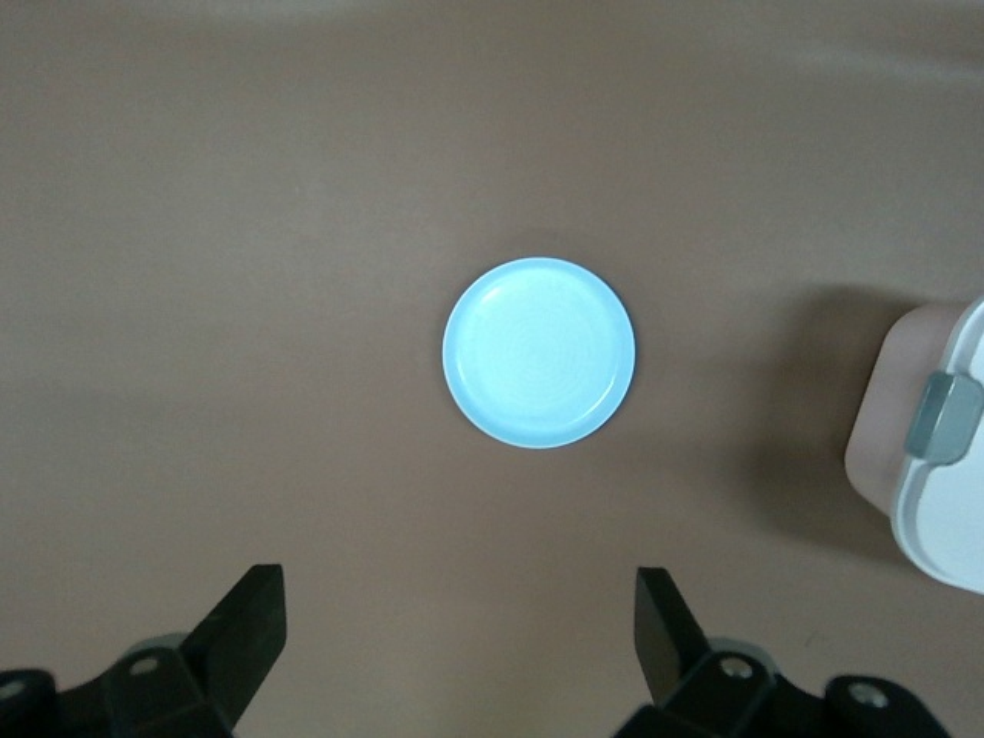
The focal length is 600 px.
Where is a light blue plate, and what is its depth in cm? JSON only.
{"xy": [538, 337], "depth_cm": 58.5}
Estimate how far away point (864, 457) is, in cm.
53.2
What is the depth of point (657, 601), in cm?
13.1
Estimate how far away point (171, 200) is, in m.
0.605
